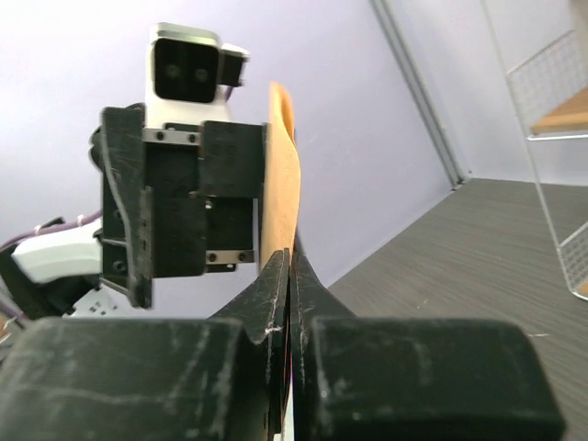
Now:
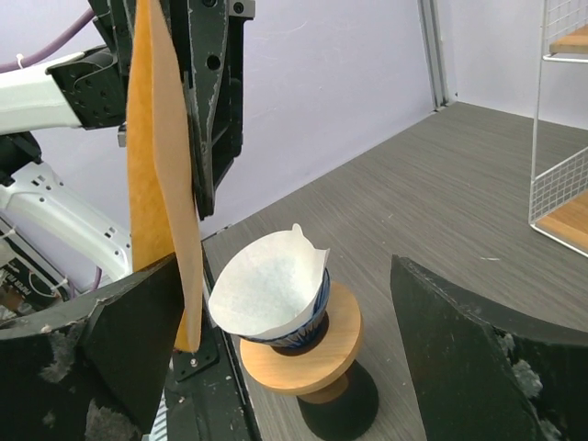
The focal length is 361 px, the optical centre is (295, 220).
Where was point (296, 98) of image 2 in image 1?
[317, 200]
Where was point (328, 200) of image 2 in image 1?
[362, 292]
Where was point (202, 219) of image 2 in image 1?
moved
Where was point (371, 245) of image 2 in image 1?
hidden
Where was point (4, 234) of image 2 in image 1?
hidden
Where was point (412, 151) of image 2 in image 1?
[436, 232]
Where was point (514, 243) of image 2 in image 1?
[559, 314]
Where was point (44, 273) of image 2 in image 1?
hidden
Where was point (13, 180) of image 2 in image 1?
[74, 309]
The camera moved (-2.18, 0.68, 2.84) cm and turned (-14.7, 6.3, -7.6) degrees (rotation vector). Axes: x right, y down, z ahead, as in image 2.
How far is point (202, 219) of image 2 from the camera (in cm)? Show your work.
In image 1: it moved, so can't triangulate
Depth by eye ≈ 17.3 cm
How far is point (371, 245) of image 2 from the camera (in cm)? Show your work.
In image 1: hidden, so can't triangulate
Depth by eye ≈ 59.4 cm
